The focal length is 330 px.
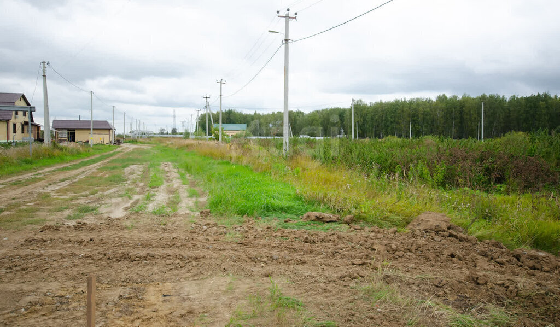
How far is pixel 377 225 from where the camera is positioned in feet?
20.5

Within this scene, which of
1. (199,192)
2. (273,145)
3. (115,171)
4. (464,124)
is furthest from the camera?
(464,124)

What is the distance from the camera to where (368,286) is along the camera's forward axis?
11.7 ft

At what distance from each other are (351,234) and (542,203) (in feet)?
15.2

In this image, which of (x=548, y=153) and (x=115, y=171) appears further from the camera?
(x=115, y=171)

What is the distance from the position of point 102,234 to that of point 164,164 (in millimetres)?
15041

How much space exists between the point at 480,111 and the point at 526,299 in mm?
66117

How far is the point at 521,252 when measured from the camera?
479cm

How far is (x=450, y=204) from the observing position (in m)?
7.31

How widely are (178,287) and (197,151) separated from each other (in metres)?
25.5

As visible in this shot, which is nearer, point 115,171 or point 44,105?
point 115,171

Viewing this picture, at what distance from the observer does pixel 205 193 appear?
32.5ft

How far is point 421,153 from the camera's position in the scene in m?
12.3

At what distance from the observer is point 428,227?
5.68 metres

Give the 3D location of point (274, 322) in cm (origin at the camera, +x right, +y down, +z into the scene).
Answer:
(-5, 146, 298)

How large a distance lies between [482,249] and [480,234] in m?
0.73

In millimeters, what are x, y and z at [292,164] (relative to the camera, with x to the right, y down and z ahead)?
(502, 53, 12734)

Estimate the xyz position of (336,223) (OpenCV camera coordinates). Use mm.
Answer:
(1118, 1183, 6441)

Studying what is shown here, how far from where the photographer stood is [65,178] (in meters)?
12.5

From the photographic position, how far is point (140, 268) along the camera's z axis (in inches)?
164

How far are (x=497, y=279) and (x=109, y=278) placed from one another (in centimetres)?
456

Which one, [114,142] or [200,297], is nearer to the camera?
[200,297]

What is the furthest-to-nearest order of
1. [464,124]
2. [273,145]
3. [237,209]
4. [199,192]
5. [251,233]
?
1. [464,124]
2. [273,145]
3. [199,192]
4. [237,209]
5. [251,233]
